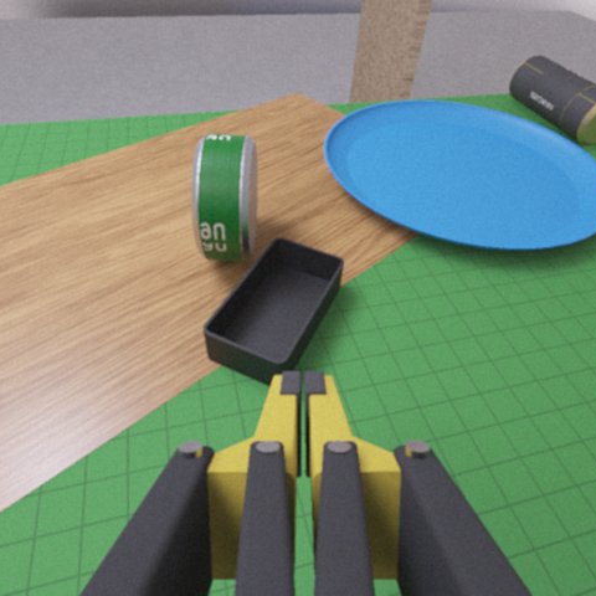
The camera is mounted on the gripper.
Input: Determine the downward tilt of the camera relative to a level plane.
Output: 46 degrees
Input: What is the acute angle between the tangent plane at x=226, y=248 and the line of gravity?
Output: 15 degrees
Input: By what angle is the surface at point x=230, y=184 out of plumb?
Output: 46 degrees
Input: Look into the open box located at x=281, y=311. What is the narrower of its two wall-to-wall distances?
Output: 0.05 metres
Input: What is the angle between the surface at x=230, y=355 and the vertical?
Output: 0 degrees
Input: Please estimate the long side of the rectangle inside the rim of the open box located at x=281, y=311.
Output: 0.09 metres
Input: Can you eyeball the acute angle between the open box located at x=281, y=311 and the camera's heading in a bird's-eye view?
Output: 22 degrees
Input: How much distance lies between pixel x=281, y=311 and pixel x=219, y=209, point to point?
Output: 0.08 metres
